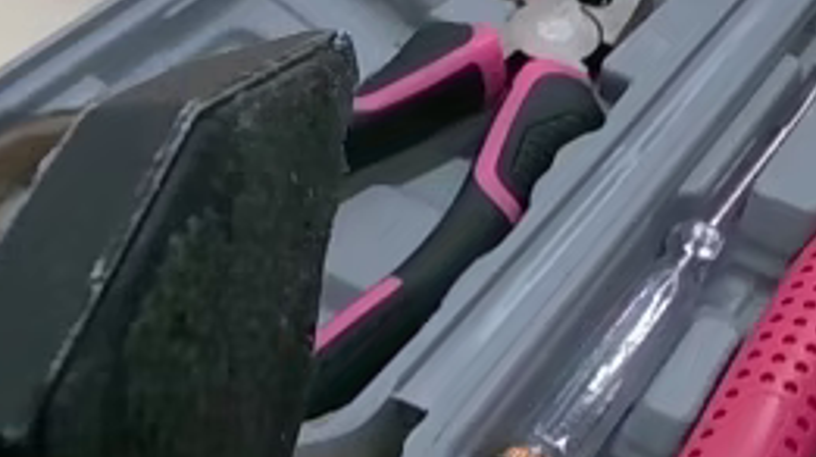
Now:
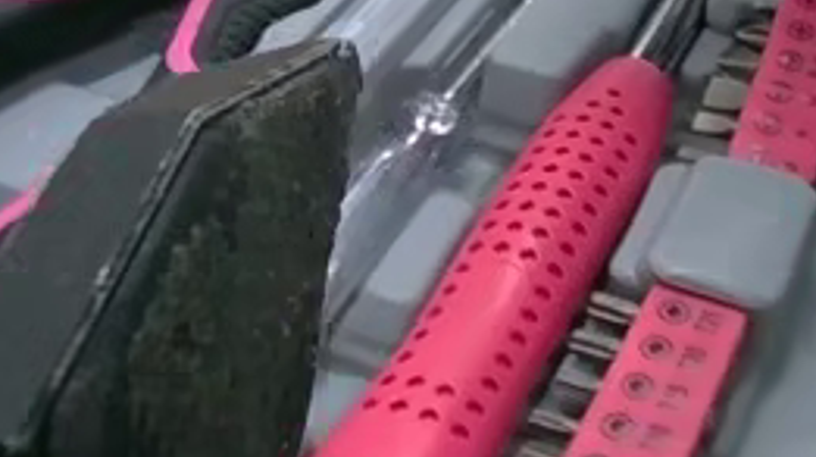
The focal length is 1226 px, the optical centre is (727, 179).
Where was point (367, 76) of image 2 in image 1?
[649, 202]
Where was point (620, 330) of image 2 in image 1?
out of view
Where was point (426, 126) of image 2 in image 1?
[695, 251]
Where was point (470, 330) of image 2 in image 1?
[738, 453]
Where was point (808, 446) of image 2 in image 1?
out of view
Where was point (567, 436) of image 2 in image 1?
out of view
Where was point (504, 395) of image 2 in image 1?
out of view
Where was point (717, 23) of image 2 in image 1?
out of view
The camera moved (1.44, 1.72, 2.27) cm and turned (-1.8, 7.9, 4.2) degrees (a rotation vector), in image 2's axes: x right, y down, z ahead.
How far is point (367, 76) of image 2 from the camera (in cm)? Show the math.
Same point in image 1: (649, 202)
Lens distortion: small
Corrected for the turn = (649, 202) rotated by (1.8, -7.9, -4.2) degrees = (477, 176)
Shift in x = 477 − 367 = 110 px
Pixels from centre = 477 − 727 = -250 px
Depth = (focal length × move right − pixels from centre × move ahead) / shift = (1226 × 1.44 − (-250) × 2.27) / 110 = (1765.44 − (-567.5)) / 110 = 2332.94 / 110 = 21.2 cm
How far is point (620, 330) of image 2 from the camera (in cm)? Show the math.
Same point in image 1: out of view, so can't triangulate
Estimated depth ≈ 18.5 cm
